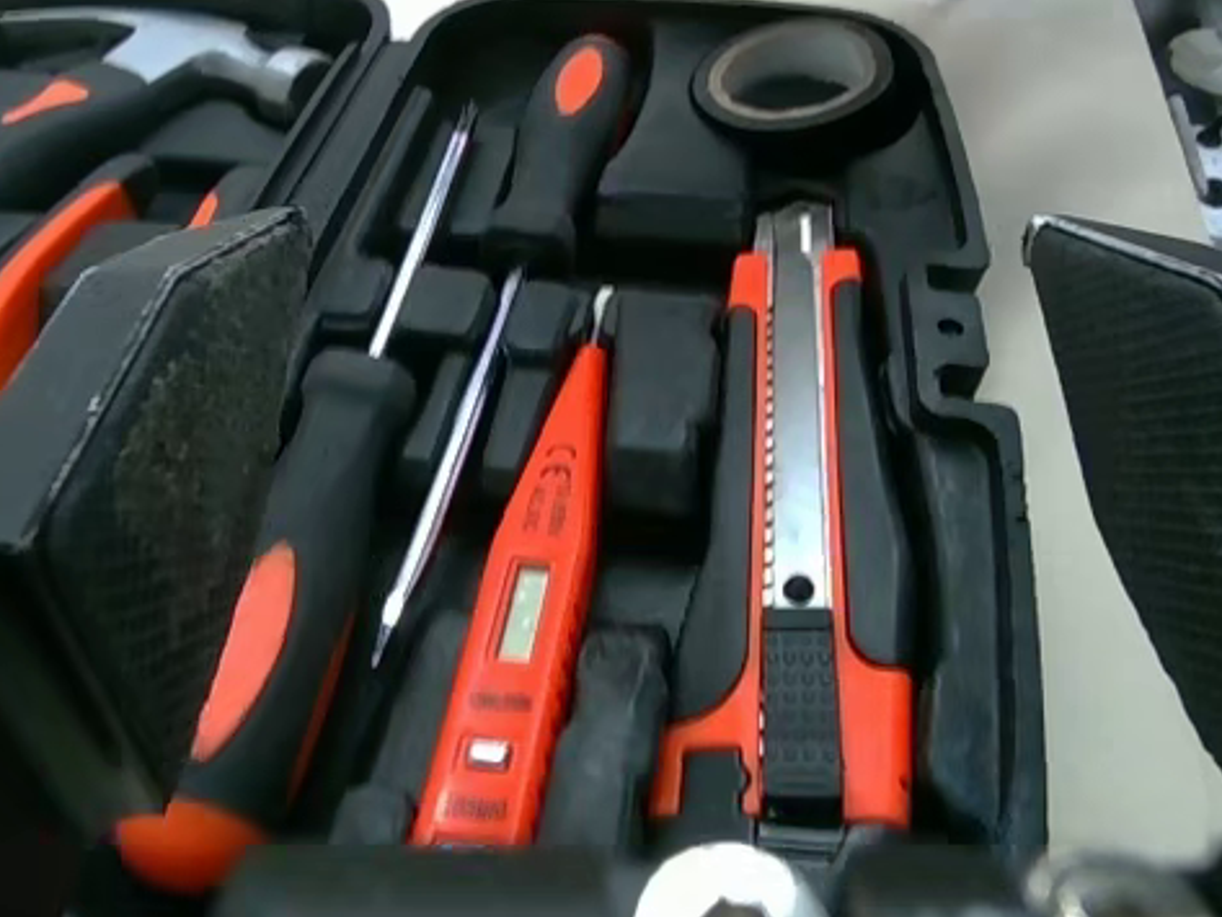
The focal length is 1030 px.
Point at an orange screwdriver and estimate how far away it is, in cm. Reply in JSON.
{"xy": [481, 799], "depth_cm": 14.3}
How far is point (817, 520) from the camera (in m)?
0.169
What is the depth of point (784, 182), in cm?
23.5
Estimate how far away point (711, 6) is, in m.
0.267
